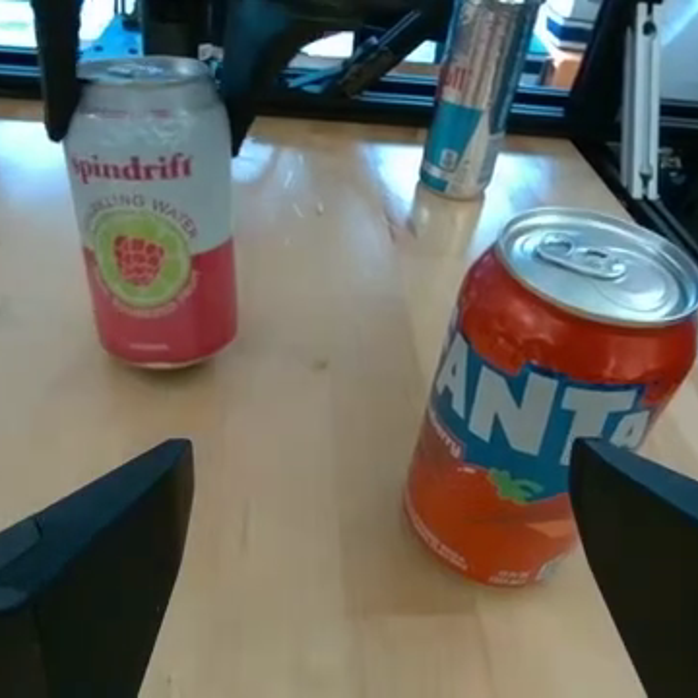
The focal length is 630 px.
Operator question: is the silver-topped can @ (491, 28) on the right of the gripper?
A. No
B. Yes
B.
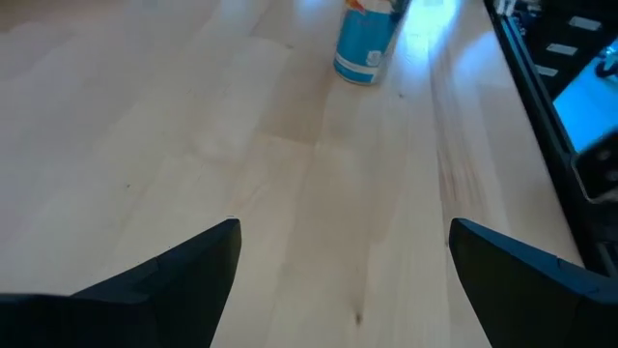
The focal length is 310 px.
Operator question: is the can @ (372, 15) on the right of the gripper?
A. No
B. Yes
B.
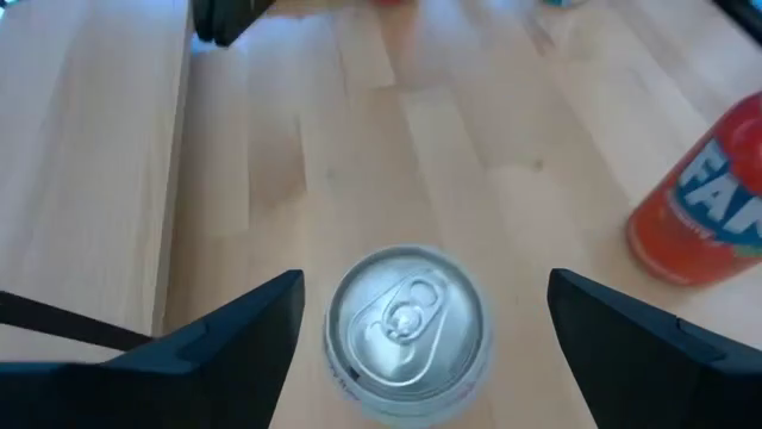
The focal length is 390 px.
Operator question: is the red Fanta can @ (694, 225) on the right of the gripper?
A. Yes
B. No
A.
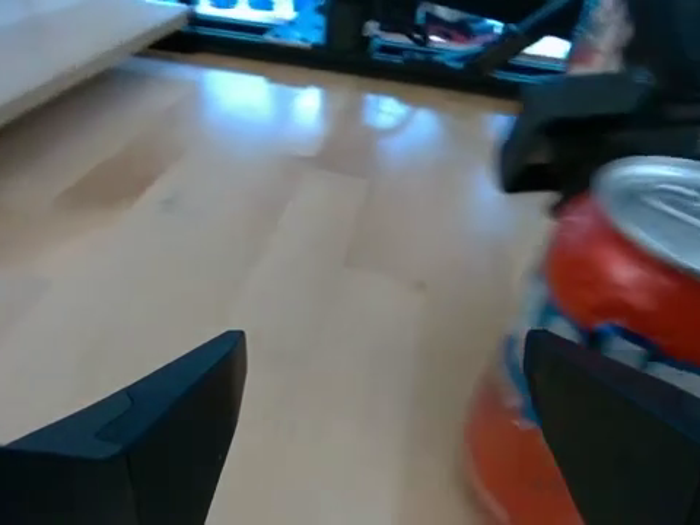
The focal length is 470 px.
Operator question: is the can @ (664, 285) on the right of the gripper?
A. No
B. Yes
B.
